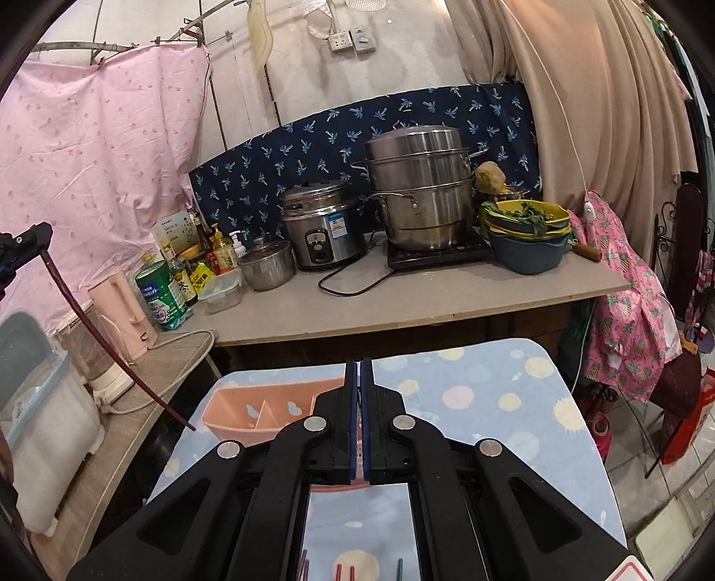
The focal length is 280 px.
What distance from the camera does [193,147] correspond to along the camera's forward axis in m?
0.977

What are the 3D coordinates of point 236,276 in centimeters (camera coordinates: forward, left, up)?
(82.3, 39.2, 7.5)

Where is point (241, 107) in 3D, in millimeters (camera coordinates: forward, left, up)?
(923, 520, 850)

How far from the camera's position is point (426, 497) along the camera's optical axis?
0.161 feet

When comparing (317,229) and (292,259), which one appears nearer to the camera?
(317,229)

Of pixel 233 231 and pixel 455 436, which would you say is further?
pixel 233 231

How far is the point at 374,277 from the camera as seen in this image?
29.38 inches

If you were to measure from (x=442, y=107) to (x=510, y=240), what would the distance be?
1.973ft

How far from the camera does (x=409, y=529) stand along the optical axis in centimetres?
22.6

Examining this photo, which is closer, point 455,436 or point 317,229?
point 455,436

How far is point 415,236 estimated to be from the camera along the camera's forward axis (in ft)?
2.266

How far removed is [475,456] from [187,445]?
52.5 centimetres

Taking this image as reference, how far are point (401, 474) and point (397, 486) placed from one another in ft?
0.931

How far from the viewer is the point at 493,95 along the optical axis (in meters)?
0.706

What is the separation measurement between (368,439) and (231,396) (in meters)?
0.288

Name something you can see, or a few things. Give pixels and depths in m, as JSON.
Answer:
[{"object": "dotted tablecloth", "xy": [491, 394], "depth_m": 0.367}]

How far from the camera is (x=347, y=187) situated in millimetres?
806

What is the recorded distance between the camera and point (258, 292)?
848mm
